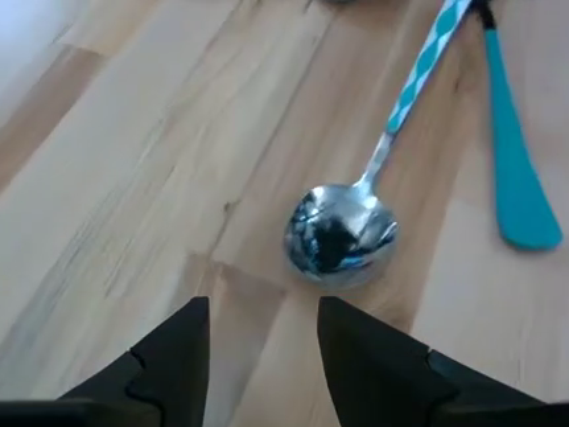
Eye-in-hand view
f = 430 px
Of the two ends of the x-interval covering the teal handle seen at [531, 232] and the spoon seen at [341, 237], which, right or left, is set by the teal handle seen at [531, 232]?
Answer:
right
Which direction, right or left as seen by the camera, moves the teal handle seen at [531, 232] horizontally farther from the spoon seen at [341, 237]?
Answer:
right
